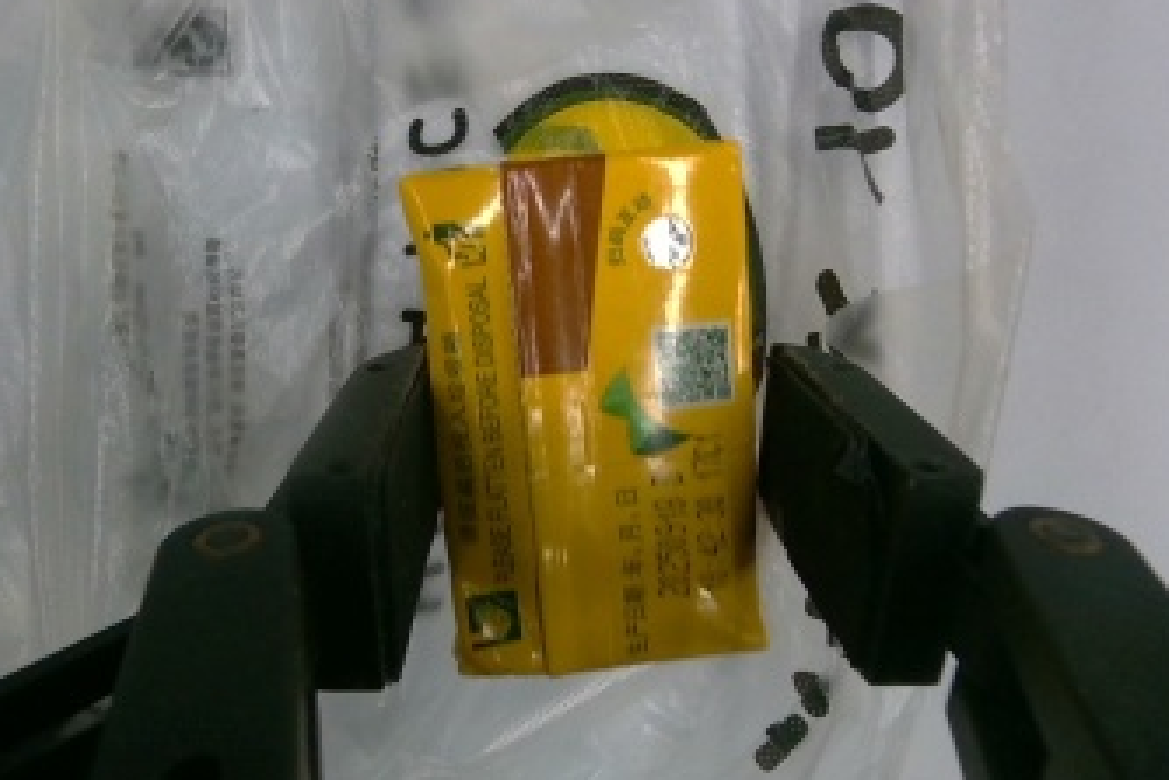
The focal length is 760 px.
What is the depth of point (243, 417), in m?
0.186
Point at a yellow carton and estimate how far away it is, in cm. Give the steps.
Location: (582, 250)
Endpoints: (439, 429), (751, 391)
Apparent span = √((751 - 439)² + (429 - 391)²) = 314 px
True span ≈ 3.2 cm
Depth = focal length · true span / apparent span = 760 · 3.2 / 314 = 7.7 cm
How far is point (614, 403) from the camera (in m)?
0.074
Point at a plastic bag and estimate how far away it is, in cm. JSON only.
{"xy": [120, 145], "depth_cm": 17.5}
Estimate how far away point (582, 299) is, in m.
0.074
